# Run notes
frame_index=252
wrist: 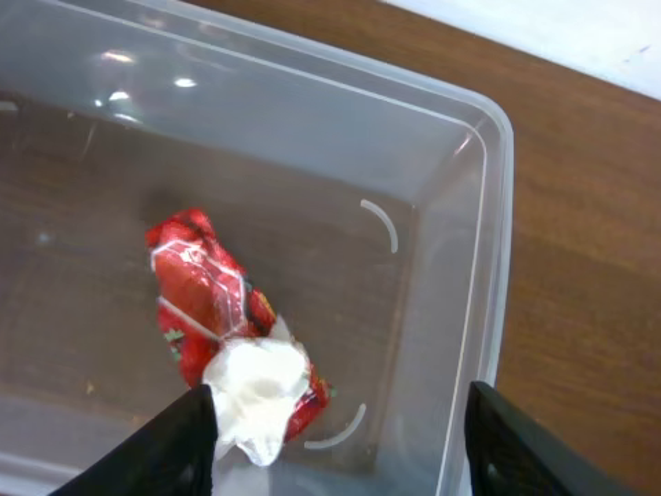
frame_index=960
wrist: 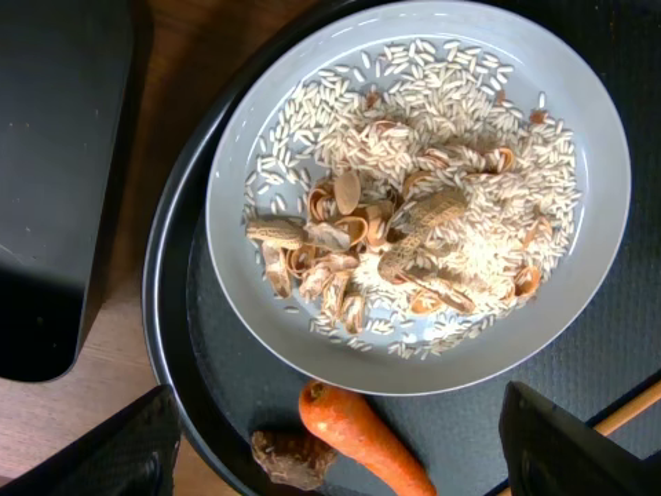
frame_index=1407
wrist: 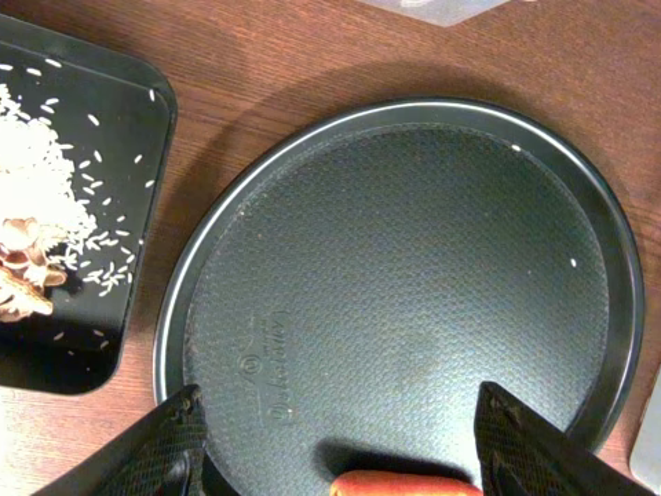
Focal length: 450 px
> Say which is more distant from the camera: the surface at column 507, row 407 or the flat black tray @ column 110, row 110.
The flat black tray @ column 110, row 110
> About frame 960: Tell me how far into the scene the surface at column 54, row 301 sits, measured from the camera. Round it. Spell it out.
Twenty-four centimetres
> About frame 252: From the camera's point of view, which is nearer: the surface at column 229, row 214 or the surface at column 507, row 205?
The surface at column 507, row 205
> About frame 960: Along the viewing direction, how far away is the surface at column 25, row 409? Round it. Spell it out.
Twenty-seven centimetres
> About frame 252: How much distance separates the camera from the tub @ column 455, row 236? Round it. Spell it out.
Twenty-one centimetres
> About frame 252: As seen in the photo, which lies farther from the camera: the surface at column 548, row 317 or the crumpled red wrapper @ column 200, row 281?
The surface at column 548, row 317
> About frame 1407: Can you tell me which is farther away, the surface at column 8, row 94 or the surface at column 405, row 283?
The surface at column 405, row 283
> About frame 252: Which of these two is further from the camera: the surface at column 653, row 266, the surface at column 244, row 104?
The surface at column 653, row 266
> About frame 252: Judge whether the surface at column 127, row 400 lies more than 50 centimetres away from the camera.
No
